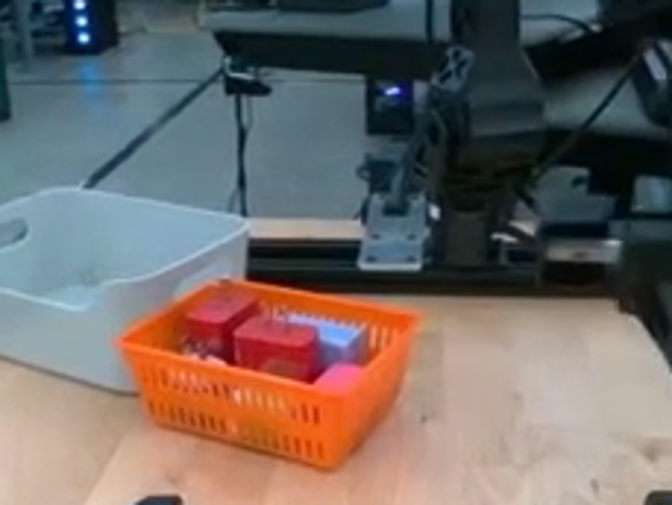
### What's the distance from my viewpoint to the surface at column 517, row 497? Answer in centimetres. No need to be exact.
48 cm.

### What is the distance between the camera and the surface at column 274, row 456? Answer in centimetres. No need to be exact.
53 cm.

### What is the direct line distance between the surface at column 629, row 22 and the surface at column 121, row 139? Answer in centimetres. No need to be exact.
430 cm.

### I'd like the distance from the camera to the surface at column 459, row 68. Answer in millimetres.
689 mm.

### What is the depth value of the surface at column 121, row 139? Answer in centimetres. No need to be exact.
461 cm.

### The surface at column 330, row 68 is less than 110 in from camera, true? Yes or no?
Yes.

